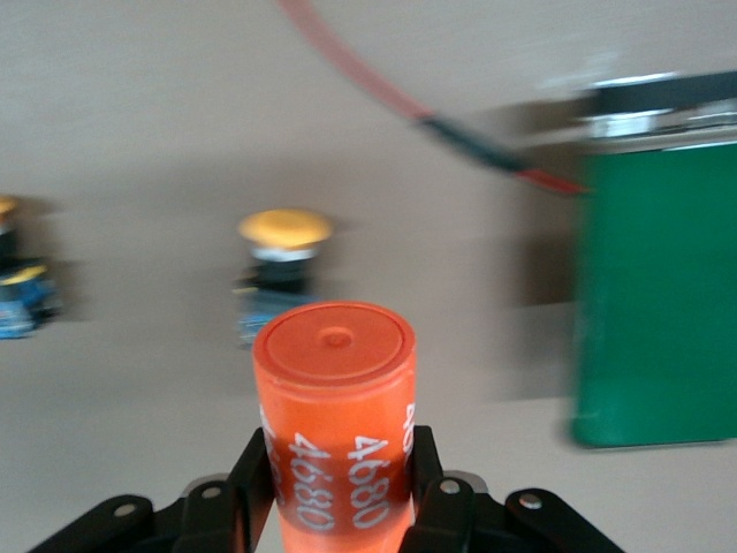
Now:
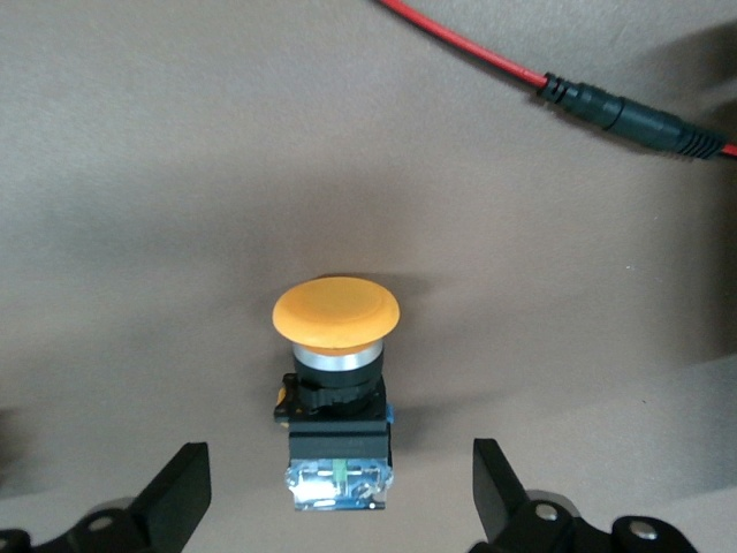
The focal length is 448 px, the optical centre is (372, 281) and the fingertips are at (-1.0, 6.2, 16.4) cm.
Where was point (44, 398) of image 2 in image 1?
[101, 258]
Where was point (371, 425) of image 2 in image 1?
[297, 298]
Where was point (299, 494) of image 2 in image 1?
[244, 334]
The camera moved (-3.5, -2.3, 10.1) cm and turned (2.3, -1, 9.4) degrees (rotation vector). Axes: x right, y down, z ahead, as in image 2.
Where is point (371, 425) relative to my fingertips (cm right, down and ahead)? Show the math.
In image 1: (297, 298)
Lens distortion: small
Without the rotation = (297, 298) rotated by (-2.3, 1, -9.4) degrees = (310, 327)
Parallax in y = 327 - 425 = -98 px
Pixels from centre = 327 - 281 = 46 px
Depth = (focal length × move down - pixels from centre × move ahead) / parallax = (448 × (-2.3) - 46 × 10.1) / (-98) = (-1030.4 - 464.6) / (-98) = -1495 / (-98) = 15.3 cm
Right of the camera = (x - centre x) × depth / focal length = (371 - 372) × 15.3 / 448 = 0.0 cm
Down from the camera = (y - centre y) × depth / focal length = (425 - 281) × 15.3 / 448 = 4.9 cm
Offset = (right, down, depth) - fingertips = (0.0, 4.9, 15.3) - (-1.0, 6.2, 16.4) = (1.0, -1.3, -1.1) cm
Between the fingers? maybe
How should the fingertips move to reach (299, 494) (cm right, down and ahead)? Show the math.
In image 1: (244, 334)
Lens distortion: small
Without the rotation = (244, 334) rotated by (-2.3, 1, -9.4) degrees = (263, 372)
Parallax in y = 372 - 494 = -122 px
Pixels from centre = 372 - 281 = 91 px
Depth = (focal length × move down - pixels from centre × move ahead) / parallax = (448 × (-2.3) - 91 × 10.1) / (-122) = (-1030.4 - 919.1) / (-122) = -1949.5 / (-122) = 16.0 cm
Right of the camera = (x - centre x) × depth / focal length = (299 - 372) × 16.0 / 448 = -2.6 cm
Down from the camera = (y - centre y) × depth / focal length = (494 - 281) × 16.0 / 448 = 7.6 cm
Offset = (right, down, depth) - fingertips = (-2.6, 7.6, 16.0) - (-1.0, 6.2, 16.4) = (-1.6, 1.4, -0.4) cm
Between the fingers? maybe
